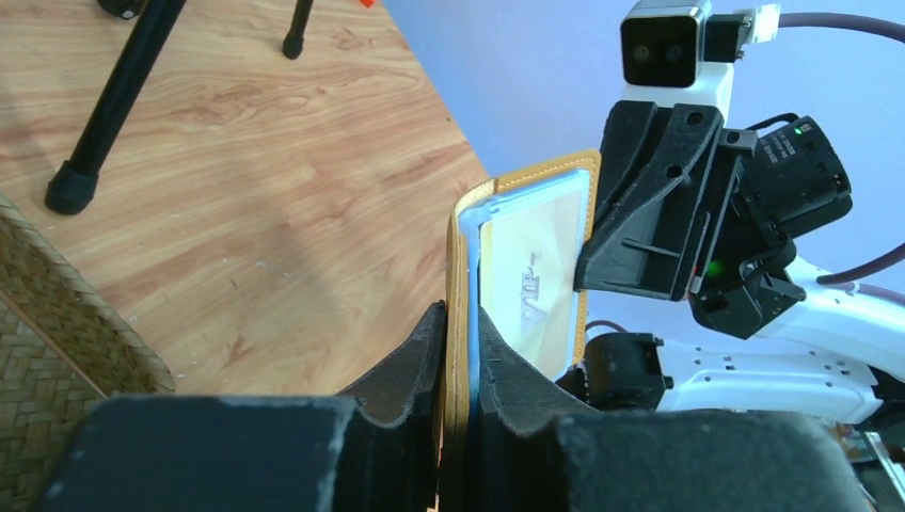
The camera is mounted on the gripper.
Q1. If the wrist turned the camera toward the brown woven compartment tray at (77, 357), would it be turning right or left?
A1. left

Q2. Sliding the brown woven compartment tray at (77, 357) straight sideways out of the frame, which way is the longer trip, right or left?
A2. right

